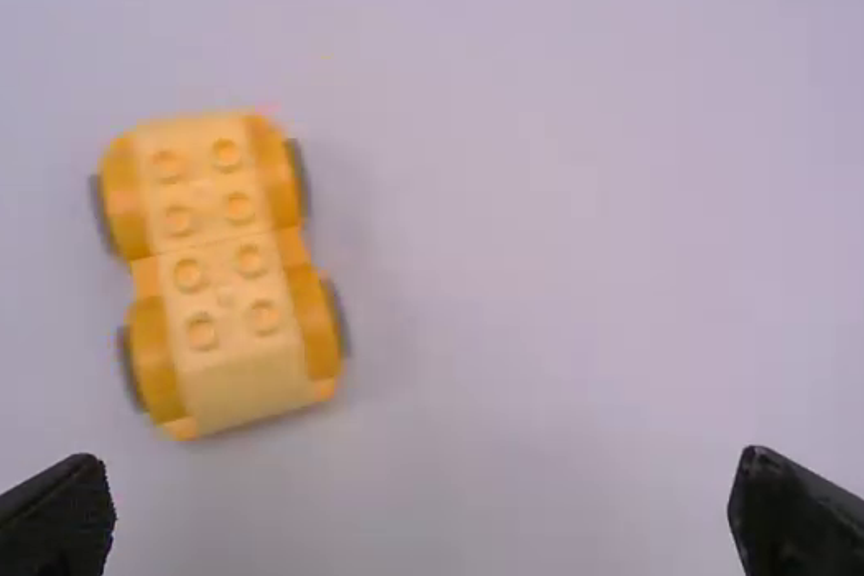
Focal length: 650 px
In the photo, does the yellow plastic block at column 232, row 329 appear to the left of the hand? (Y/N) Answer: Y.
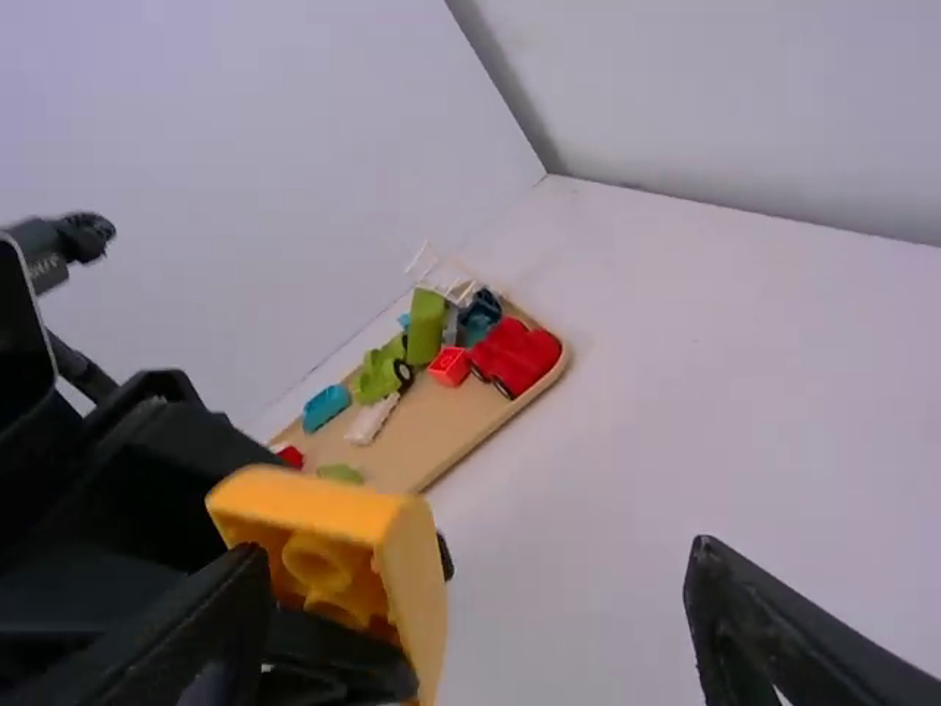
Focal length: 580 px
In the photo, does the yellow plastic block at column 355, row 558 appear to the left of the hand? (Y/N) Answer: Y.
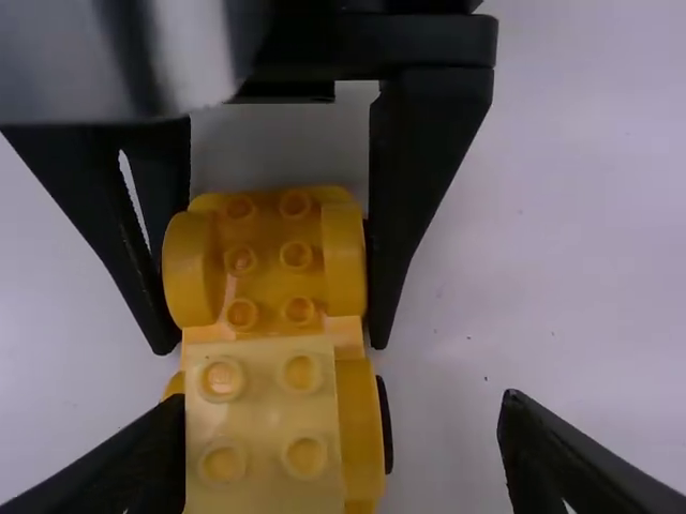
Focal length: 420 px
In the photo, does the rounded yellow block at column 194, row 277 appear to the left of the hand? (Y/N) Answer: Y.
